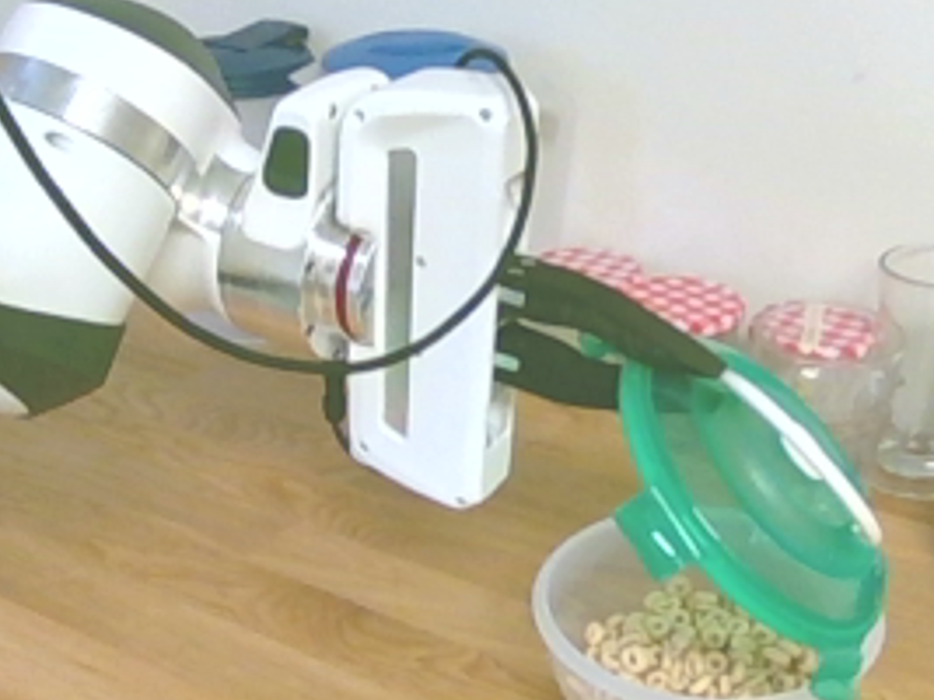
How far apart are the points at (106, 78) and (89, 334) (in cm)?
10.1
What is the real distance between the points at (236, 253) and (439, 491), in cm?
14.5
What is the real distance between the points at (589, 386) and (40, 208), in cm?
23.4
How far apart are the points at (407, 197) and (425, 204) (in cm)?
0.9
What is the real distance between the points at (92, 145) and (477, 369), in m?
0.184
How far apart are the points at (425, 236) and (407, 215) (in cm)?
1.2
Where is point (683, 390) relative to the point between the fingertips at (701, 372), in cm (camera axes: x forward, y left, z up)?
-0.5, 0.8, -0.8
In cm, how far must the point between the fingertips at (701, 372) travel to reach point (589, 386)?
4.9
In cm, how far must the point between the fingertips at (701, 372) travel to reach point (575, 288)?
6.5
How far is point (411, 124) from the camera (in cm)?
55.4
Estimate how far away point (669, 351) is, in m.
0.561
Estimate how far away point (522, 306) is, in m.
0.584
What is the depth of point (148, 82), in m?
0.549
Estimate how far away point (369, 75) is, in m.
0.597
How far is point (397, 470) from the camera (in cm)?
65.5
